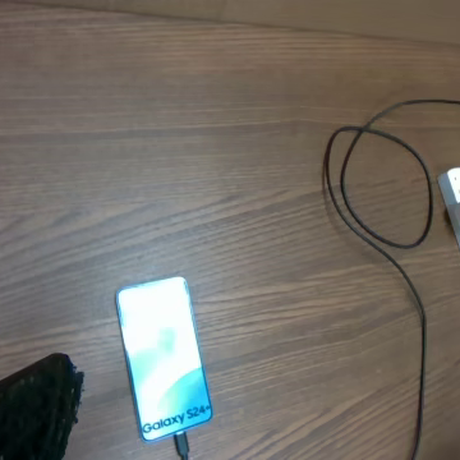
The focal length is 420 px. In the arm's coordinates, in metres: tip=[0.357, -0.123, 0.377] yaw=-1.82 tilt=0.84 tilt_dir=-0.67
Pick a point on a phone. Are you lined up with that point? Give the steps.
Phone: pixel (165, 363)
Spot straight below the gripper: (121, 358)
Gap right in the image ≈ 0.045 m
Gap up in the image ≈ -0.005 m
Image right, in the arm's axes = (cos(yaw), sin(yaw)) = (cos(-1.82), sin(-1.82)) = (-0.247, -0.969)
Image up, in the arm's axes = (-sin(yaw), cos(yaw)) = (0.969, -0.247)
Move = gap right × image right + gap up × image up = 0.045 × (-0.247, -0.969) + (-0.005) × (0.969, -0.247) = (-0.016, -0.042) m
Target = tip + move = (0.357, -0.123) + (-0.016, -0.042) = (0.341, -0.165) m
Distance to move = √((-0.016)² + (-0.042)²) = 0.045 m
Lined up (within 0.02 m)? 0.045 ≥ 0.02, so no
